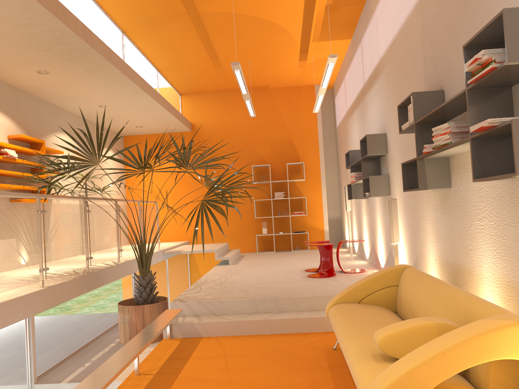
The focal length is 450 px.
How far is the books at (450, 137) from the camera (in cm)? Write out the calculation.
Endpoints: (432, 140), (468, 134)
True span ≈ 24.5 cm
Span in the image = √((468 - 432)² + (140 - 134)²) = 36 px
Depth = focal length · true span / span in the image = 450 · 24.5 / 36 = 306.2 cm
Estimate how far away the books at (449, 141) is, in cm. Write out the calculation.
Endpoints: (433, 140), (467, 136)
True span ≈ 23.0 cm
Span in the image = √((467 - 433)² + (140 - 136)²) = 34 px
Depth = focal length · true span / span in the image = 450 · 23.0 / 34 = 304.4 cm
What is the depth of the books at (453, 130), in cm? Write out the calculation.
Endpoints: (432, 133), (469, 128)
True span ≈ 24.5 cm
Span in the image = √((469 - 432)² + (133 - 128)²) = 37 px
Depth = focal length · true span / span in the image = 450 · 24.5 / 37 = 298.0 cm
